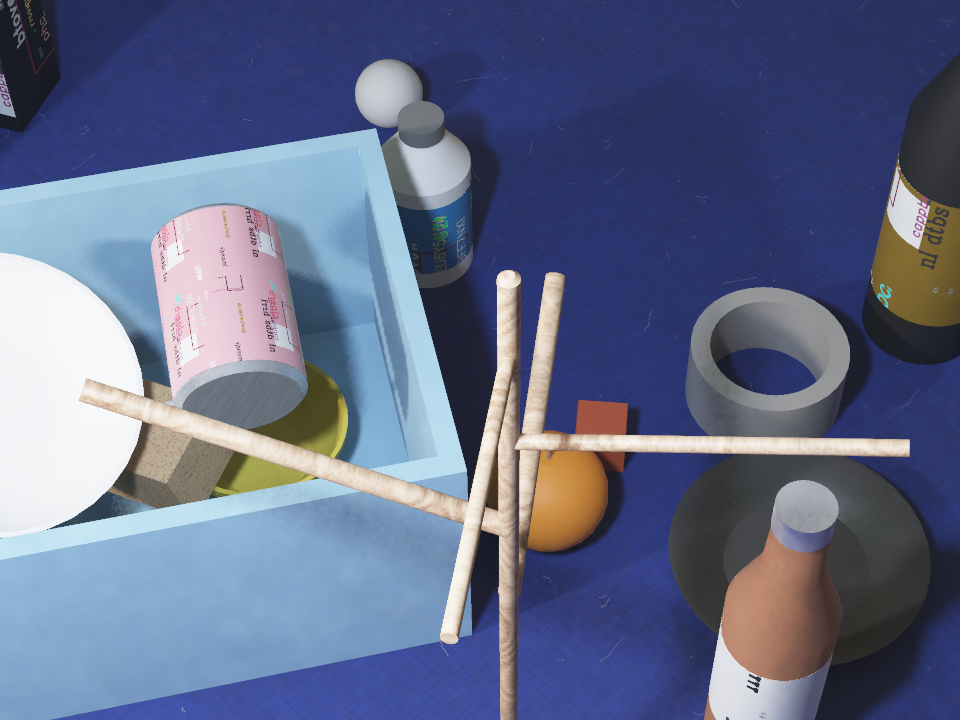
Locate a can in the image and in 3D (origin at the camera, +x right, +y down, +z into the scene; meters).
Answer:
(228,315), at (-0.136, -0.024, 0.996)

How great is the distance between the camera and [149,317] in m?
1.189

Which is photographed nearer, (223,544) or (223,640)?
(223,544)

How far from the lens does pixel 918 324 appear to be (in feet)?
3.898

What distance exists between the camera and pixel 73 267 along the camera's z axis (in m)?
1.138

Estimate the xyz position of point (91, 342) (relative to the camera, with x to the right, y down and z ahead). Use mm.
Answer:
(-224, -10, 1066)

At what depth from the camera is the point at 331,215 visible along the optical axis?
1152 mm

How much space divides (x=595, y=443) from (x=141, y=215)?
515 mm

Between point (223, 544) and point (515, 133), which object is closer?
point (223, 544)

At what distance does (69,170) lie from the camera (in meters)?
1.338

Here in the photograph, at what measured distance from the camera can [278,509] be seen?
0.952 metres

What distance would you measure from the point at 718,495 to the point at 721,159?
303mm

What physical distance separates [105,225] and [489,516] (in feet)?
1.544

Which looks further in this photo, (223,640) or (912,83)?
(912,83)

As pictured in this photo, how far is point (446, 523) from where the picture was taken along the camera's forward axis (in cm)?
99.7

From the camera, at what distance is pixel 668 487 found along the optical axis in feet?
3.806

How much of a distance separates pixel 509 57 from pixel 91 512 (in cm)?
49.2

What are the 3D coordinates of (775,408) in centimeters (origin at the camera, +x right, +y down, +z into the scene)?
(18.2, 3.0, 113.7)
